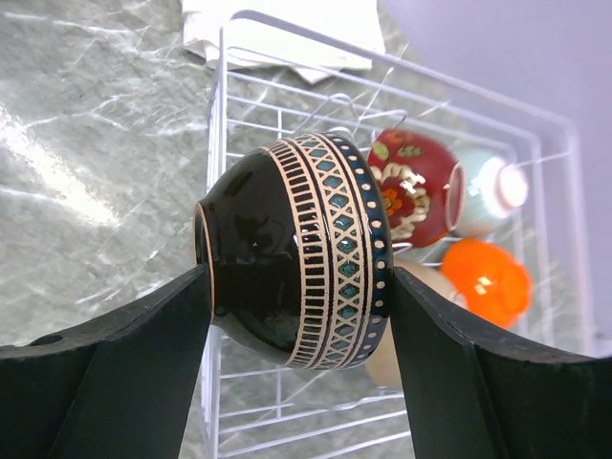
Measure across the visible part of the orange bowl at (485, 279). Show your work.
True span ≈ 10.3 cm
Opposite edges: (449, 247), (524, 312)
Span in the image = √((524 − 449)² + (312 − 247)²) = 99 px
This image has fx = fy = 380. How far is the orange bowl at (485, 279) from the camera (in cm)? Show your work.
Depth = focal length × true span ÷ span in the image = 380 × 10.3 ÷ 99 = 39.5 cm
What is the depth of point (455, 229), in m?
0.45
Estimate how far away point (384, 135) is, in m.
0.32
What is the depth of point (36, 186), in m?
0.27
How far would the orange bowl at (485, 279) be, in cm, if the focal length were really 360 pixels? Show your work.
Depth = focal length × true span ÷ span in the image = 360 × 10.3 ÷ 99 = 37.5 cm
